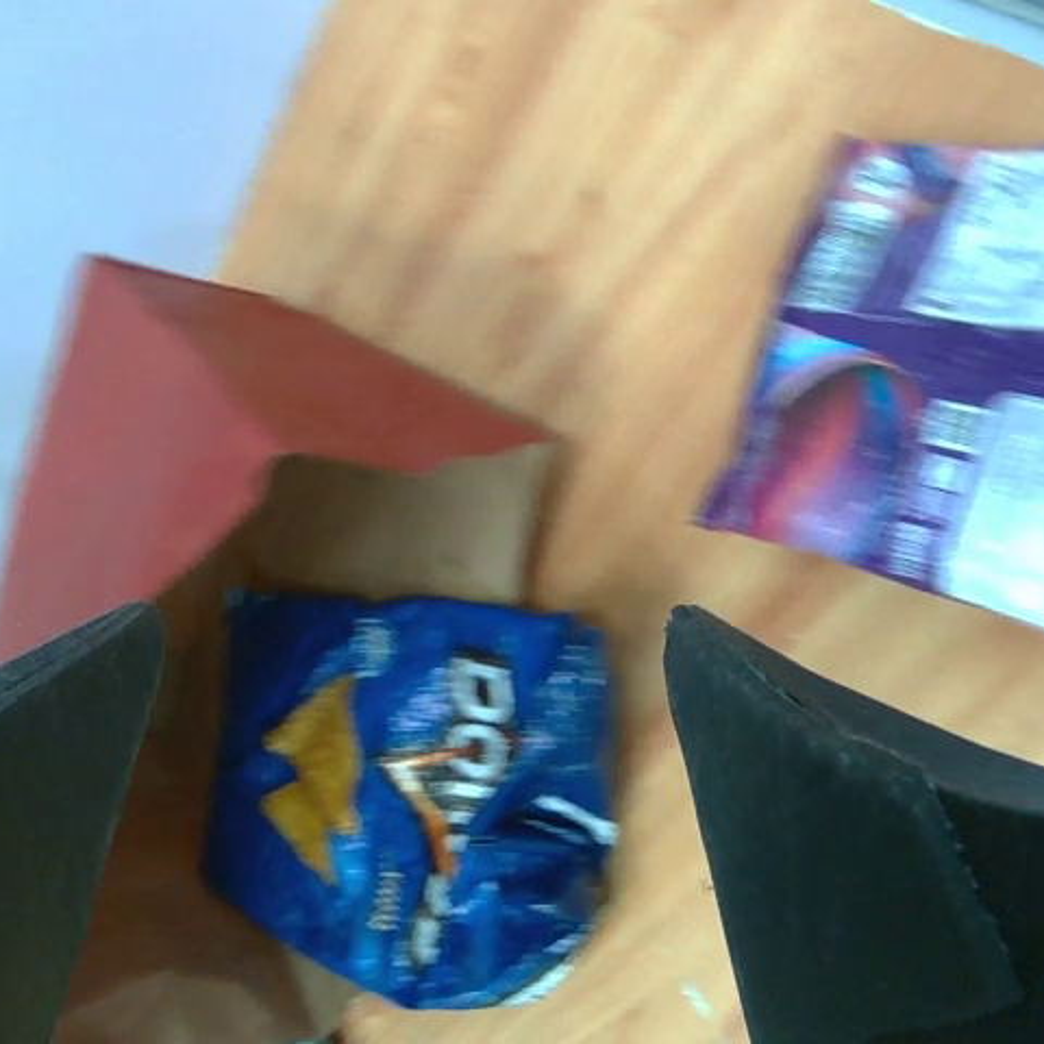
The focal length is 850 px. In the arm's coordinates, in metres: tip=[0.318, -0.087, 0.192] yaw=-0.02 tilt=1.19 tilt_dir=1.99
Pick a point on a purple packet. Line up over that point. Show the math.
Purple packet: at (975, 370)
Spot straight below the gripper: (831, 631)
Gap right in the image: about 0.055 m
Gap up in the image: about 0.068 m
Image right, in the arm's axes = (cos(yaw), sin(yaw)) = (cos(-0.02), sin(-0.02)) = (1.000, -0.020)
Image up, in the arm's axes = (-sin(yaw), cos(yaw)) = (0.020, 1.000)
Move = gap right * image right + gap up * image up = 0.055 * (1.000, -0.020) + 0.068 * (0.020, 1.000) = (0.056, 0.067) m
New position = tip + move = (0.318, -0.087) + (0.056, 0.067) = (0.374, -0.020) m
Length of the move = sqrt(0.056^2 + 0.067^2) = 0.087 m
Already lined up (within 0.02 m)? 0.087 >= 0.02, so no
